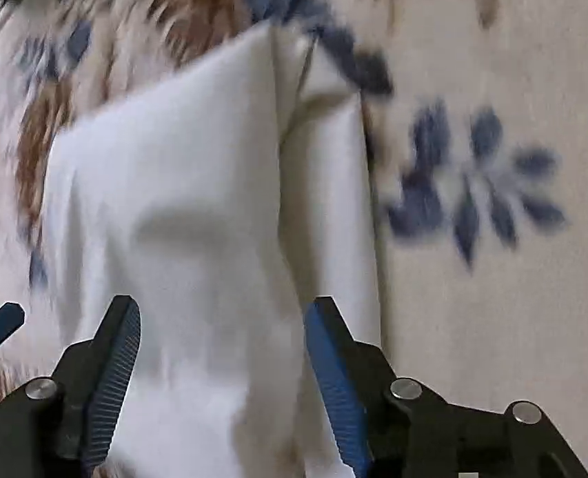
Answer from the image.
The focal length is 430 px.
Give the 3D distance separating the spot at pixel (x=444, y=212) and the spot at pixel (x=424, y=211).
around 0.008 m
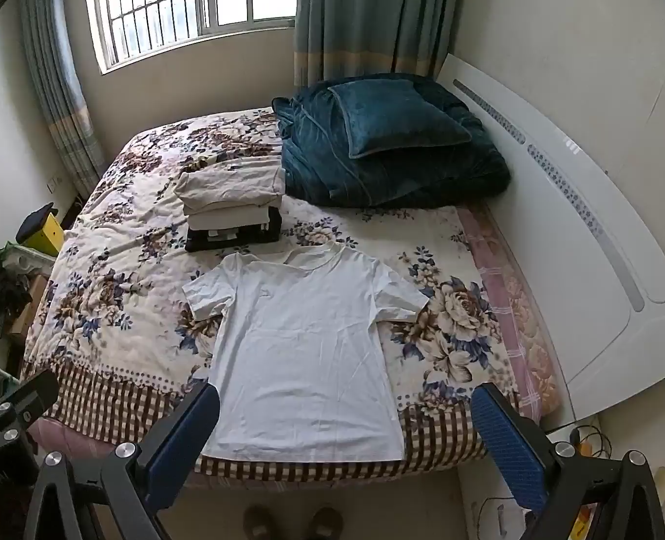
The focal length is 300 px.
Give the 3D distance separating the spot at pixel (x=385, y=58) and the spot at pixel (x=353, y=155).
around 1.100 m
